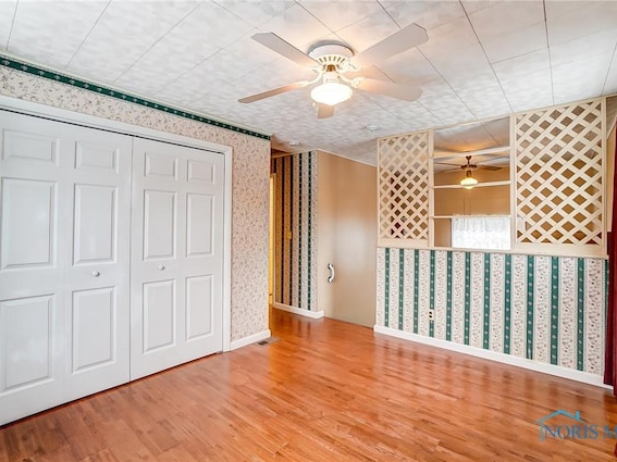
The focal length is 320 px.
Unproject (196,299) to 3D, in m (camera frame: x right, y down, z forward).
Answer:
(-1.09, 0.67, 3.13)

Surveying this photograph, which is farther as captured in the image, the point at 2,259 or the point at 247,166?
the point at 247,166

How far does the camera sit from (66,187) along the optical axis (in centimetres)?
232

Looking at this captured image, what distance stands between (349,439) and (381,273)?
7.38ft

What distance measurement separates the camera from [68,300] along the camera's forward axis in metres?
2.34

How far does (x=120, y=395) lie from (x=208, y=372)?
69 cm

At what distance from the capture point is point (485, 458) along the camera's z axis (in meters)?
1.83

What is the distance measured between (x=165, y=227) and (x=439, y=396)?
8.71 ft

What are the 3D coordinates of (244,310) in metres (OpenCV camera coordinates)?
(-0.71, 0.88, 3.57)

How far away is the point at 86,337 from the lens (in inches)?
95.8

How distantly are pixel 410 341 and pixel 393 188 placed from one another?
5.90ft

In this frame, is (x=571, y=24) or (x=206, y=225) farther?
(x=206, y=225)

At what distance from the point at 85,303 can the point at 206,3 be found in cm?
221

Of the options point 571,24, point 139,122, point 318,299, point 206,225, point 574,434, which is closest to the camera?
point 571,24

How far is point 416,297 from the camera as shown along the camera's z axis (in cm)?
372

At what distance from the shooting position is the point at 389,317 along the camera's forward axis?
155 inches

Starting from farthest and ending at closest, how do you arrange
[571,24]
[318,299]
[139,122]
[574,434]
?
[318,299], [139,122], [574,434], [571,24]

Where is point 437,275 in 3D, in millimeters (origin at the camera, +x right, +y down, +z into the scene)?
(1428, 492, 3572)

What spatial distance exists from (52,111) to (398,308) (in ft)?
12.2

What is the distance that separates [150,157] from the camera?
9.10ft

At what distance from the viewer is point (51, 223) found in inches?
89.1

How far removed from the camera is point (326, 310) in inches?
188

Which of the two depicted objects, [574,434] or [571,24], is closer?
[571,24]
